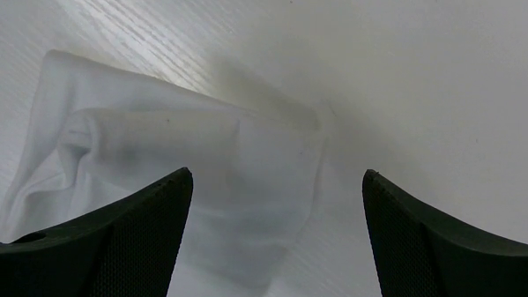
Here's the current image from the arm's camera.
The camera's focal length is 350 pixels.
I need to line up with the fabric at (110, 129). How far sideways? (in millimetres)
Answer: Maybe 99 millimetres to the left.
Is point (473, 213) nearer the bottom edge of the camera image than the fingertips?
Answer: Yes.
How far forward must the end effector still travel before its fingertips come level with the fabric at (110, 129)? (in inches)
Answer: 1.9 inches ahead.
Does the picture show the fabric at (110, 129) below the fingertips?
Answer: No.
